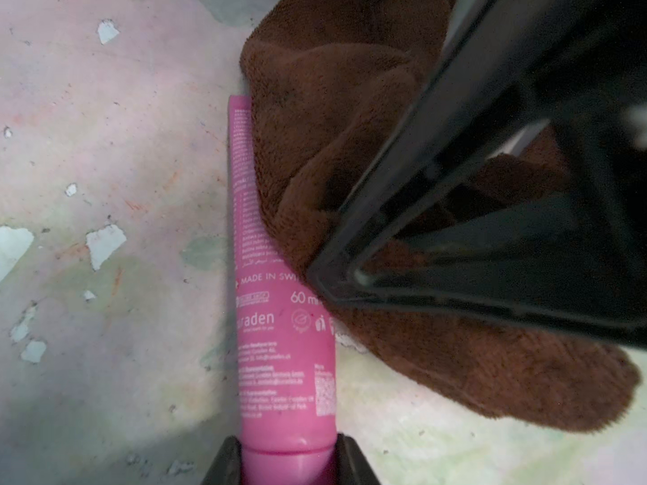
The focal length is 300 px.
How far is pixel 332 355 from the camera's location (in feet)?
0.311

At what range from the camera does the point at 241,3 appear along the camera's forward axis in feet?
0.482

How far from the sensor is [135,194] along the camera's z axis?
11.1 cm

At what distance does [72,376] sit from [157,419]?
32 mm

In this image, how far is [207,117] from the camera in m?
0.126

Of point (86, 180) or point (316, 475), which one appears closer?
point (316, 475)

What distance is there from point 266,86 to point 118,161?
6.4 cm

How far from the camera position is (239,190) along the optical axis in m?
0.110

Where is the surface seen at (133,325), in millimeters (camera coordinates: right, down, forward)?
(-67, 27, 97)

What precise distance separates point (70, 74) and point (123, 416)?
130mm

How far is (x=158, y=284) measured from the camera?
10.3cm

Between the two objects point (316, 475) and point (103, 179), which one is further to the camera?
point (103, 179)

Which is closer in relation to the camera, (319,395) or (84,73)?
(319,395)

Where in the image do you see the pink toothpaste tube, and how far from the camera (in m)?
(281, 336), 0.088 m

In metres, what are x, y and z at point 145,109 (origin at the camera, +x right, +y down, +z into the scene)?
(-0.075, -0.051, 0.122)

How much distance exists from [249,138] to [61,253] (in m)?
0.080

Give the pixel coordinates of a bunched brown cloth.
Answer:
(356, 122)

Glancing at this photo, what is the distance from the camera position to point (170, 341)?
0.321 feet

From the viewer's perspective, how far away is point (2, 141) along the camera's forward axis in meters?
0.107
